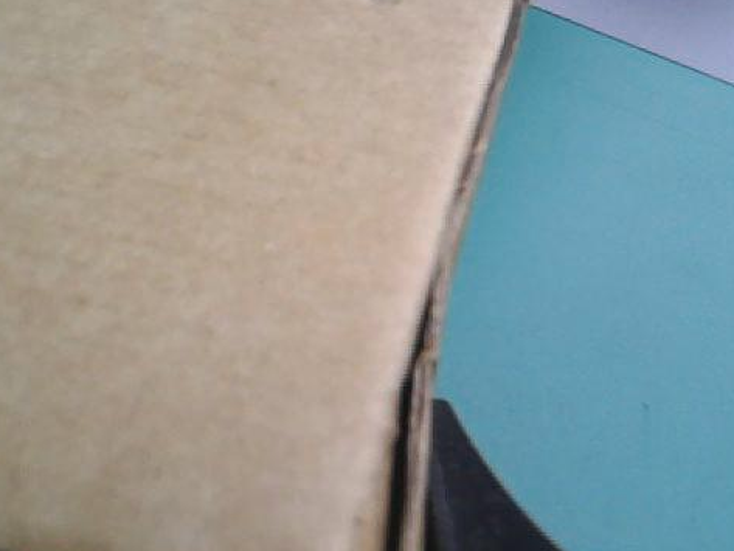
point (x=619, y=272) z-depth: 332 millimeters
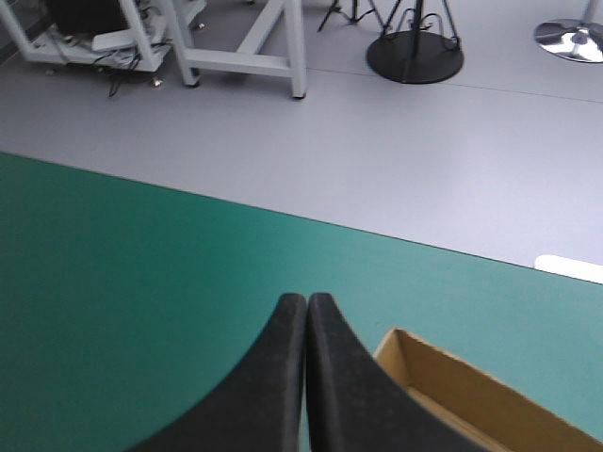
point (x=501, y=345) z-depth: 544 millimeters
